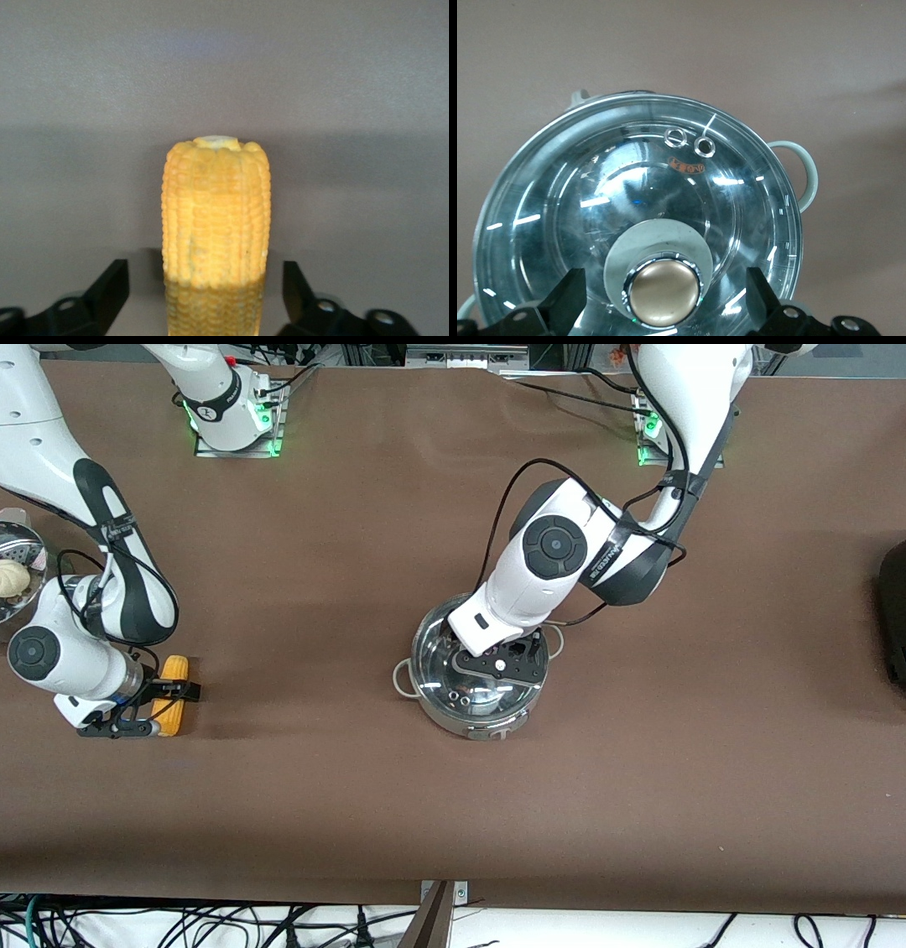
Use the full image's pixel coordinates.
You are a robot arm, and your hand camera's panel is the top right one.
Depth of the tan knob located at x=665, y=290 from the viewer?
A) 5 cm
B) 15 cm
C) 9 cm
B) 15 cm
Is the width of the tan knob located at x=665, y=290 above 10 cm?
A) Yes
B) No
B) No
